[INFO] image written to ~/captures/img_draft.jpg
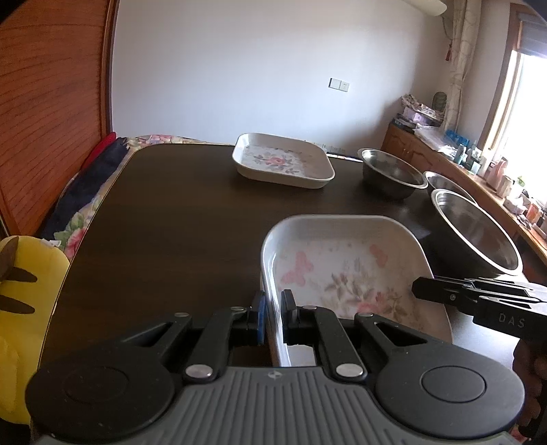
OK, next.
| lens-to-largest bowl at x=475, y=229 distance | 30 cm. |
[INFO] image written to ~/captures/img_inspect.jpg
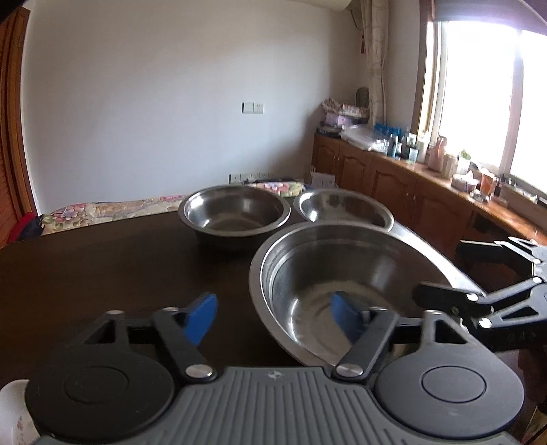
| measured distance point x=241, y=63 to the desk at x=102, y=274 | 185 cm. |
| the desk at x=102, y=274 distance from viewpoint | 22 cm. |
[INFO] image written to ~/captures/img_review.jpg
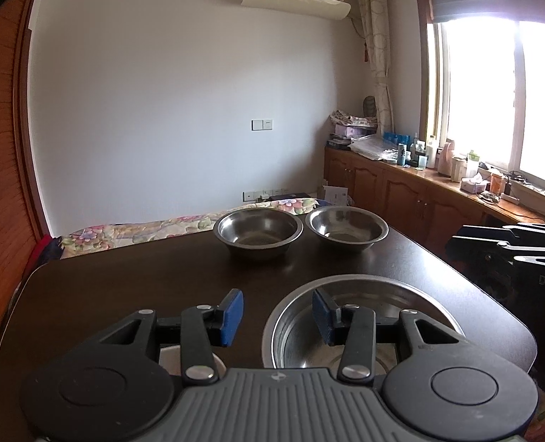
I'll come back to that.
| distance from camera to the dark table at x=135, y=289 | 30 cm. |
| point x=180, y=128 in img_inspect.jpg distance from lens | 163 cm. |
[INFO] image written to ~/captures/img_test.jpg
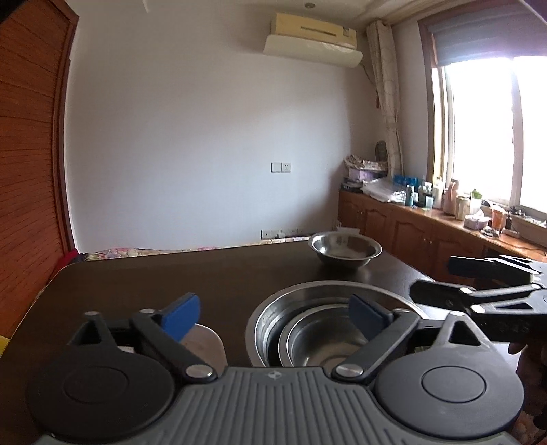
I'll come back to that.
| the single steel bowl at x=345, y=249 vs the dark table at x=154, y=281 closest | The dark table. |
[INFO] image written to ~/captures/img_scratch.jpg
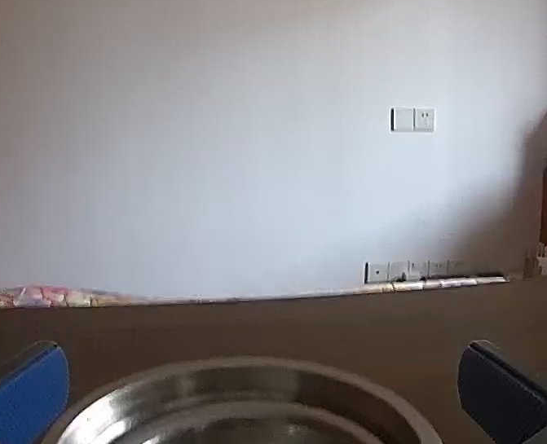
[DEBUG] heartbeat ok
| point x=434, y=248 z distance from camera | 224 cm. |
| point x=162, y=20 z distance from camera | 202 cm. |
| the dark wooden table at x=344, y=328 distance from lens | 52 cm. |
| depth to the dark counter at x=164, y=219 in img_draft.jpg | 24 cm. |
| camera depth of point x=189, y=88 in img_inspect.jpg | 150 cm. |
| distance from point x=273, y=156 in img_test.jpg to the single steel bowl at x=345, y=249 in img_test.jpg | 170 cm. |
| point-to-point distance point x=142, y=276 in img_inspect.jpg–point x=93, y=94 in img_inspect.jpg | 185 cm. |
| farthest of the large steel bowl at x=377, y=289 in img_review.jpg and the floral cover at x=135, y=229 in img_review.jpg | The floral cover. |
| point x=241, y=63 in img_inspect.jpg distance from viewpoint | 153 cm. |
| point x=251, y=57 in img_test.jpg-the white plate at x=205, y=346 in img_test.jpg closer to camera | The white plate at x=205, y=346 in img_test.jpg. |
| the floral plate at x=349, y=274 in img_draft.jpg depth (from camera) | 18 cm. |
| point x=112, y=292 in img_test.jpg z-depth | 32 cm. |
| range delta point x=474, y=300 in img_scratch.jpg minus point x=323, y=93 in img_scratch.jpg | -153 cm. |
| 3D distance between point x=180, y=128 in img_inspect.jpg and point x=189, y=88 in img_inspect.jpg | 31 cm. |
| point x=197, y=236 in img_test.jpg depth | 204 cm. |
